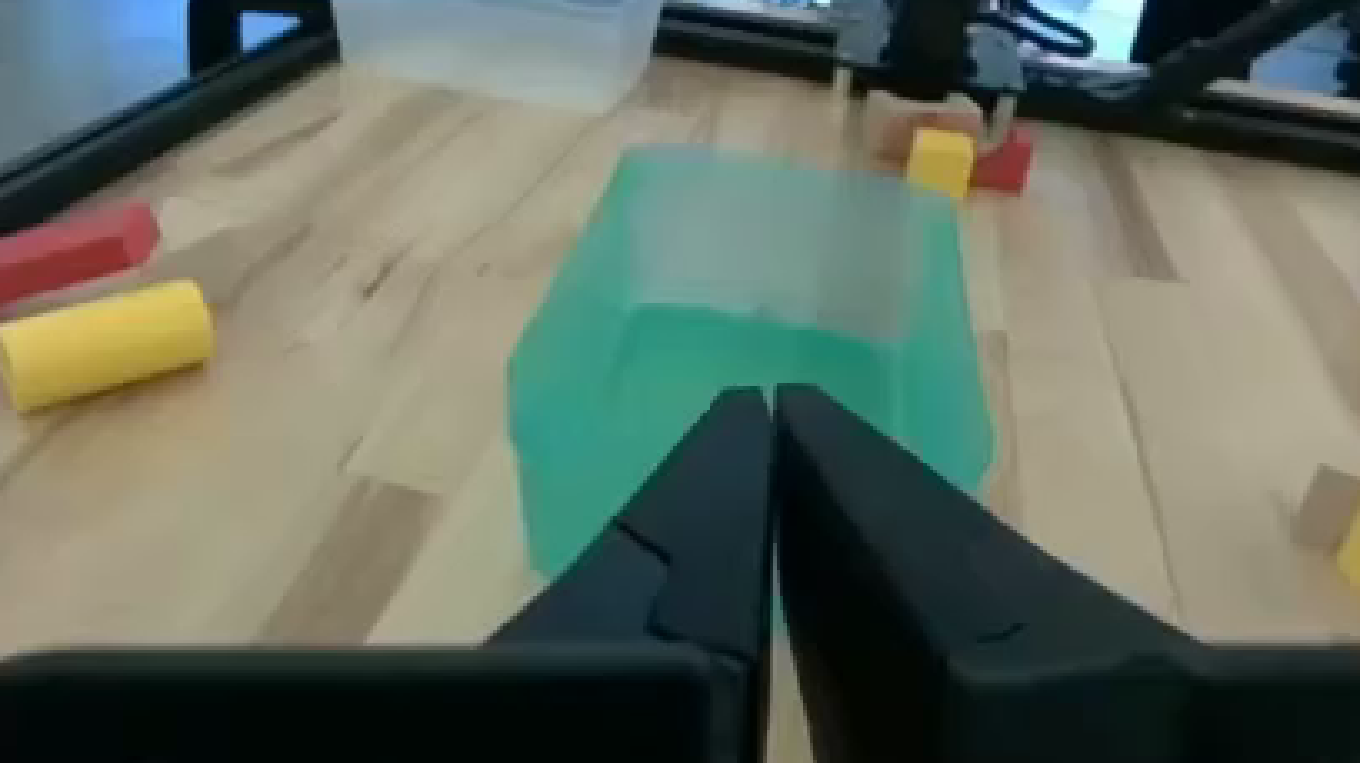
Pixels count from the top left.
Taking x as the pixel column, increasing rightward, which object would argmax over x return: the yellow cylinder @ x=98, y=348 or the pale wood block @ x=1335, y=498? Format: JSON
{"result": "the pale wood block"}
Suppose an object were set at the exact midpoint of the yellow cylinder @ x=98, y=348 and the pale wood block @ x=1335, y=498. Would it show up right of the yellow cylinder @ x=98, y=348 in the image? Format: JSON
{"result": "yes"}
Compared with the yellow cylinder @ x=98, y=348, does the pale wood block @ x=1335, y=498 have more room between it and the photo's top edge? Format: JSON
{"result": "yes"}
